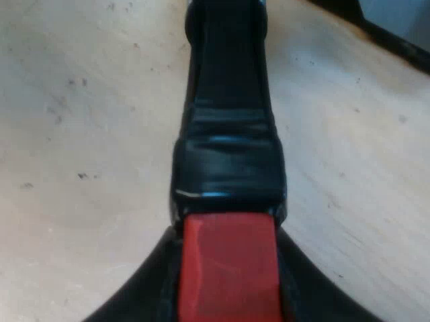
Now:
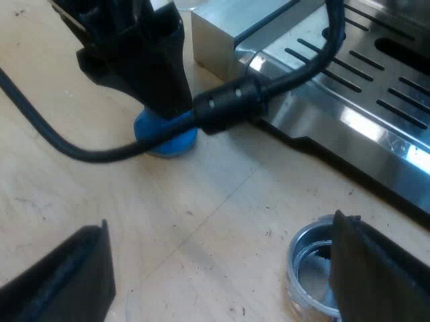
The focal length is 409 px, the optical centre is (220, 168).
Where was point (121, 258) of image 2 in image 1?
out of view
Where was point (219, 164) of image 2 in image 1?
out of view
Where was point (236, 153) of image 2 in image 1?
out of view
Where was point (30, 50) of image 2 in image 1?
out of view
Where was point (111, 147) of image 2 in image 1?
out of view
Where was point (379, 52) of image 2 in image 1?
out of view
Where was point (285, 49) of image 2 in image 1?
out of view
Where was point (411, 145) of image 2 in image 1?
out of view
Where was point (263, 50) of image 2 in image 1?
out of view
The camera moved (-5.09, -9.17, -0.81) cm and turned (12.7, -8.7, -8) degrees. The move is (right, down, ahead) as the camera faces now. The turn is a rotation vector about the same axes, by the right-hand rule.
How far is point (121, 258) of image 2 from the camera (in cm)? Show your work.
Same point in image 1: out of view, so can't triangulate
Estimated depth ≈ 27.5 cm
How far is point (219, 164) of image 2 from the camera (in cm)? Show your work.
Same point in image 1: out of view, so can't triangulate
Estimated depth ≈ 32.1 cm
